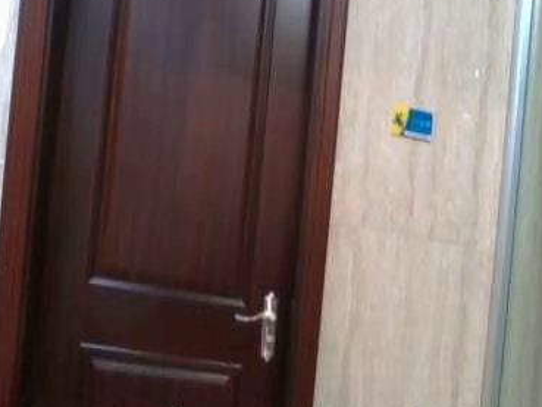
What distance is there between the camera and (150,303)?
51.90 inches

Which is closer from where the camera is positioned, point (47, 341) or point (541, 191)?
point (47, 341)

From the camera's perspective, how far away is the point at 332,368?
4.222ft

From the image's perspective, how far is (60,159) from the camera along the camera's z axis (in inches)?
51.80

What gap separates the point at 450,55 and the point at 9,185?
123.7 centimetres

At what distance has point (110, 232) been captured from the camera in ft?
4.330

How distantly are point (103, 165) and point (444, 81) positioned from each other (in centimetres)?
99.7

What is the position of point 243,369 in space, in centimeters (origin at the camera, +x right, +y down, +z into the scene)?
(-8.2, 36.1, 134.3)

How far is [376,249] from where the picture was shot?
1340mm

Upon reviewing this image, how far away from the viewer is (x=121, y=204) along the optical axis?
133.2 cm

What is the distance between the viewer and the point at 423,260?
1361 mm

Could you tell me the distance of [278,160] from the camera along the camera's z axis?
1.421m

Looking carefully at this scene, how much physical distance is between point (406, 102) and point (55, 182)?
1.001m

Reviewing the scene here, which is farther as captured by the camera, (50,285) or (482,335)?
(482,335)

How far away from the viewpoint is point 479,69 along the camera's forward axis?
1.445 metres

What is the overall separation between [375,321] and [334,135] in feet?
1.327

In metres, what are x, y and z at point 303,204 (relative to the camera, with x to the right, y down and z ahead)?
(0.088, 0.006, 1.330)

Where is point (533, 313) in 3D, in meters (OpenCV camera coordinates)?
(0.744, 0.235, 1.323)

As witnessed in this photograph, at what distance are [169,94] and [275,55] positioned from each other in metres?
0.324

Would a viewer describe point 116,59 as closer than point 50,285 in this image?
No

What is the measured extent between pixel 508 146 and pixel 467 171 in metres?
0.137
